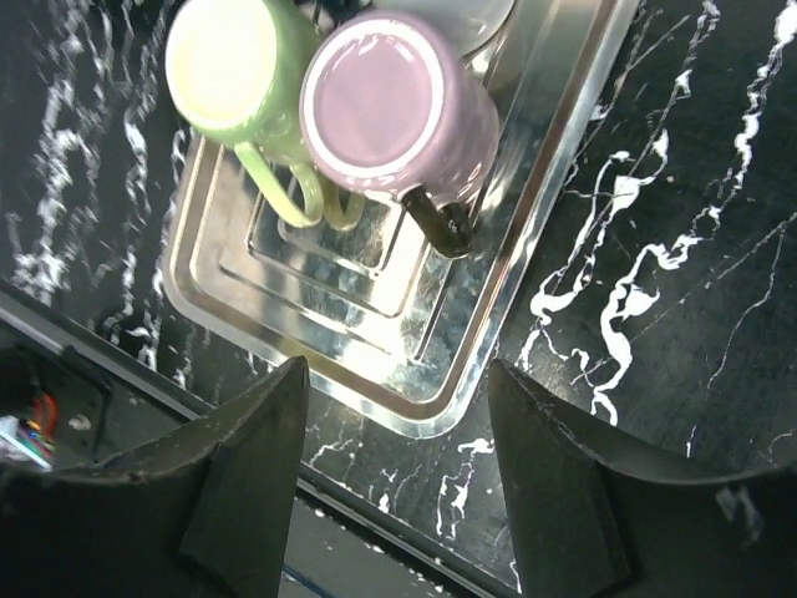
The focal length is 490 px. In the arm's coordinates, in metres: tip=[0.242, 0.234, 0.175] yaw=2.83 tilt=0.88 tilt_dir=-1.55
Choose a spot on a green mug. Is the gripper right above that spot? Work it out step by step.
Green mug: pixel (239, 55)
Where the gripper would land: (496, 322)
Offset right in the image ≈ -0.110 m
Offset up in the image ≈ 0.139 m
Image right, in the arm's axes = (cos(yaw), sin(yaw)) = (cos(2.83), sin(2.83)) = (-0.952, 0.307)
Image up, in the arm's axes = (-sin(yaw), cos(yaw)) = (-0.307, -0.952)
Move = offset right * image right + offset up * image up = -0.110 * (-0.952, 0.307) + 0.139 * (-0.307, -0.952) = (0.062, -0.166) m
New position = tip + move = (0.242, 0.234) + (0.062, -0.166) = (0.304, 0.068) m
Length of the move = sqrt(0.062^2 + (-0.166)^2) = 0.177 m
Lined up (within 0.02 m)? 0.177 >= 0.02, so no
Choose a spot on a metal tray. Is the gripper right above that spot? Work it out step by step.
Metal tray: pixel (394, 323)
Where the gripper would land: (496, 322)
Offset right in the image ≈ -0.068 m
Offset up in the image ≈ -0.003 m
Image right, in the arm's axes = (cos(yaw), sin(yaw)) = (cos(2.83), sin(2.83)) = (-0.952, 0.307)
Image up, in the arm's axes = (-sin(yaw), cos(yaw)) = (-0.307, -0.952)
Move = offset right * image right + offset up * image up = -0.068 * (-0.952, 0.307) + (-0.003) * (-0.307, -0.952) = (0.066, -0.018) m
New position = tip + move = (0.242, 0.234) + (0.066, -0.018) = (0.308, 0.216) m
Length of the move = sqrt(0.066^2 + (-0.018)^2) = 0.068 m
Lined up (within 0.02 m)? 0.068 >= 0.02, so no
